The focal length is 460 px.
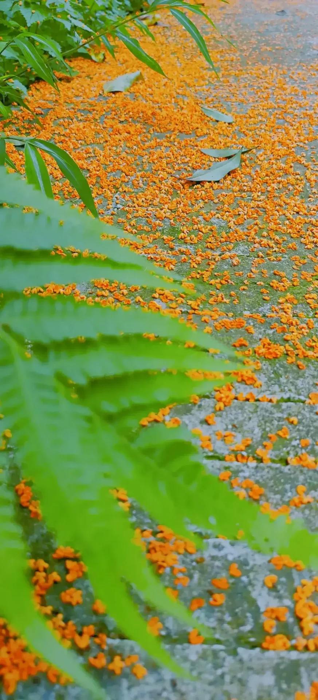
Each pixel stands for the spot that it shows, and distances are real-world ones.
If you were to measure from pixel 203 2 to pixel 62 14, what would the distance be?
4.29m

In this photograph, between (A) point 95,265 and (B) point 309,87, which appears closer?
(A) point 95,265

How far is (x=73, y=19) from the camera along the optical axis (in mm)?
2203

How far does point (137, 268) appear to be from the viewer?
31 centimetres

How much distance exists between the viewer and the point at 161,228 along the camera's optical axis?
194cm

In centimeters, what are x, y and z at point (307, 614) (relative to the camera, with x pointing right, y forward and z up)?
(28, 87, -50)

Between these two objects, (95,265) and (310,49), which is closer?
(95,265)

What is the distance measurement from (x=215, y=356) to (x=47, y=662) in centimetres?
112

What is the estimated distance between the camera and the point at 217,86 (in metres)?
3.39

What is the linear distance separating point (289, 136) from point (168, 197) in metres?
1.02

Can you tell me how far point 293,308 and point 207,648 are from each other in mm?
1063

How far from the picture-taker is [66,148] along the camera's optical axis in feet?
8.14

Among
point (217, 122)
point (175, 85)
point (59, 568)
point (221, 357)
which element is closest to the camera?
point (59, 568)

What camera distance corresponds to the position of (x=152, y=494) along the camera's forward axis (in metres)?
0.24

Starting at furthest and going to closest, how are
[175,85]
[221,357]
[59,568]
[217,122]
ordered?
1. [175,85]
2. [217,122]
3. [221,357]
4. [59,568]

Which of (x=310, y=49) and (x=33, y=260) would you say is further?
(x=310, y=49)

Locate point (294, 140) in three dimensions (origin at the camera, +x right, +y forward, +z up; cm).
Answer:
(77, 259, 119)

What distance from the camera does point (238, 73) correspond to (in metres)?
3.62

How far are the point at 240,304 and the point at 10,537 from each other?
142 cm

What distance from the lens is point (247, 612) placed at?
89cm

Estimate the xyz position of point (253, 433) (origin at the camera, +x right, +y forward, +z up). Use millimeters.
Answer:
(251, 1206, -222)

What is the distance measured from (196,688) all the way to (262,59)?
4.42m

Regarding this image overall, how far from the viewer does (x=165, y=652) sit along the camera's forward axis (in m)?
0.21
